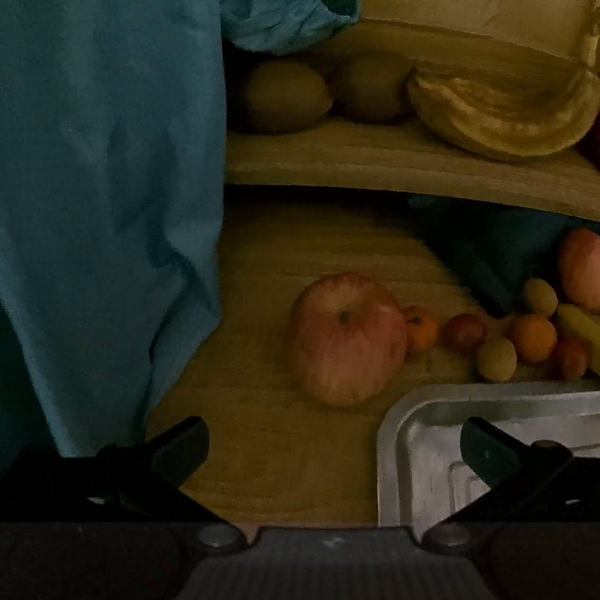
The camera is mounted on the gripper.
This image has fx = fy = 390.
At which pixel can you see a big apple, and how far away, in centimetres? Format: JSON
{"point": [345, 339], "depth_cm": 18.0}
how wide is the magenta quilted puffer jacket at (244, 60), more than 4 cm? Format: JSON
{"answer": null}
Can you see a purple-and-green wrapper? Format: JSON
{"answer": false}
